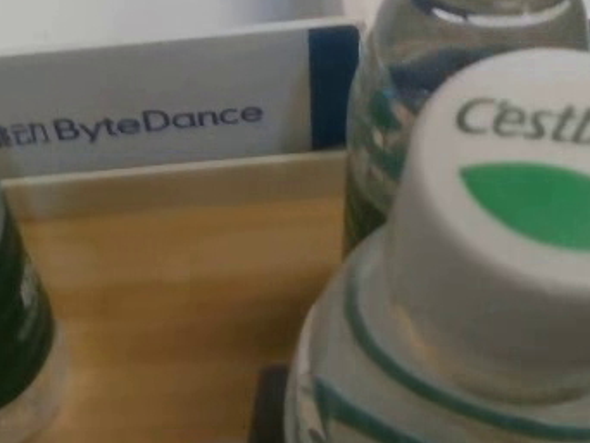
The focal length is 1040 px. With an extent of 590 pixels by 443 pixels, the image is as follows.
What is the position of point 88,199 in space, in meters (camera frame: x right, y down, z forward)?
(-0.077, -0.008, 0.389)

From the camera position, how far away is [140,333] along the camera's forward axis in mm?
366

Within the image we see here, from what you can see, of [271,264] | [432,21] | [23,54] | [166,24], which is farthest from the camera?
[166,24]

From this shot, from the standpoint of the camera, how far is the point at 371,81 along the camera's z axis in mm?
262

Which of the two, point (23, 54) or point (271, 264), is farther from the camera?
point (271, 264)

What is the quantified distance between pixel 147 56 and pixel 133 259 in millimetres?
79

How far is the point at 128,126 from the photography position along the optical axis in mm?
373

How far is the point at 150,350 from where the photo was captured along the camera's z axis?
36.2 centimetres

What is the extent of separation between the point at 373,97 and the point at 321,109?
11.5cm

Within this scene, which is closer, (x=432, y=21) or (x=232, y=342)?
(x=432, y=21)

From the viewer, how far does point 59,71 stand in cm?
34.9

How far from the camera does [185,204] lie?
395mm

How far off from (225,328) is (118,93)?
0.296 feet

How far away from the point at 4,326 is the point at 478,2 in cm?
15.8

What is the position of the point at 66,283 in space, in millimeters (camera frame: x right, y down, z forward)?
(-84, 23, 378)

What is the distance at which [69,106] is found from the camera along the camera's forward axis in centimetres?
36.2

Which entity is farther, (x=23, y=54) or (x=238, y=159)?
(x=238, y=159)

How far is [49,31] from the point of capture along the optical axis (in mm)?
450

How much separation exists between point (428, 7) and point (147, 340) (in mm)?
175

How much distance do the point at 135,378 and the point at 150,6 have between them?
0.591 ft

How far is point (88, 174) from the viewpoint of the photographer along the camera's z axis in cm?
38.3

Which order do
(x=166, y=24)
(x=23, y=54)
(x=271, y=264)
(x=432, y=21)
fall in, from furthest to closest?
(x=166, y=24)
(x=271, y=264)
(x=23, y=54)
(x=432, y=21)

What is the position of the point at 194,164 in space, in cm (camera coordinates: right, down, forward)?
(-3.7, -2.1, 38.5)
